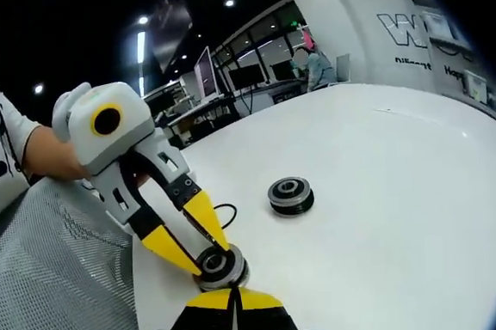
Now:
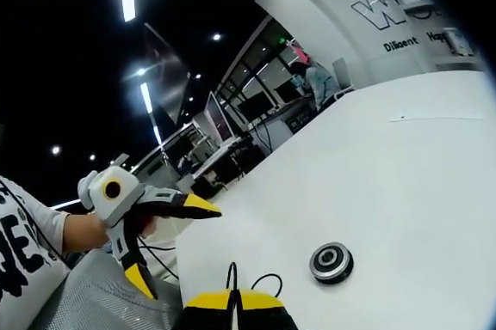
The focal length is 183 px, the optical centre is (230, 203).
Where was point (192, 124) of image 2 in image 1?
[178, 82]
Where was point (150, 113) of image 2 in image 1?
[140, 63]
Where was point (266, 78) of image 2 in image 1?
[265, 54]
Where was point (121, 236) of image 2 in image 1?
moved
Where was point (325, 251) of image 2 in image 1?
[285, 181]
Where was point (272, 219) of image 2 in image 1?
[237, 162]
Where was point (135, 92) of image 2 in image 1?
[131, 39]
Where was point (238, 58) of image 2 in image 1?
[244, 28]
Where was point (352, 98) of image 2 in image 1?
[345, 87]
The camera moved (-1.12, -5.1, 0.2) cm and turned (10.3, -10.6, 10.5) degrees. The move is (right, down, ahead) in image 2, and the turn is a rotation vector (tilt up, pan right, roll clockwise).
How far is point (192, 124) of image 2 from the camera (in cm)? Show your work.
Same point in image 1: (178, 82)
Lens distortion: too large to triangulate
Estimated depth ≈ 429.6 cm
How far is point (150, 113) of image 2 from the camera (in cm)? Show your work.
Same point in image 1: (140, 63)
Lens distortion: too large to triangulate
Estimated depth ≈ 322.5 cm
